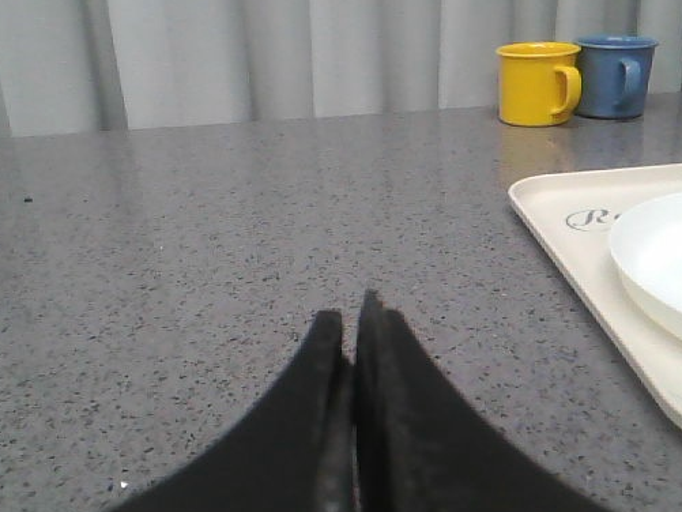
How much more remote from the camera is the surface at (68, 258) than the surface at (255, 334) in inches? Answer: 4 inches
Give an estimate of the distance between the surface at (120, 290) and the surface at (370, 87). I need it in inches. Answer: 16 inches
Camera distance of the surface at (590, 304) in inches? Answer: 12 inches
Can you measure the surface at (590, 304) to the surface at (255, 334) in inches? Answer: 6 inches
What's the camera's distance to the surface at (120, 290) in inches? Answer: 14 inches
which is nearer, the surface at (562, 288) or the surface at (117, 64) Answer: the surface at (562, 288)
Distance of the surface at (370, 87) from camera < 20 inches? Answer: no
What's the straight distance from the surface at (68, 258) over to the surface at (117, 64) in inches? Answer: 13 inches
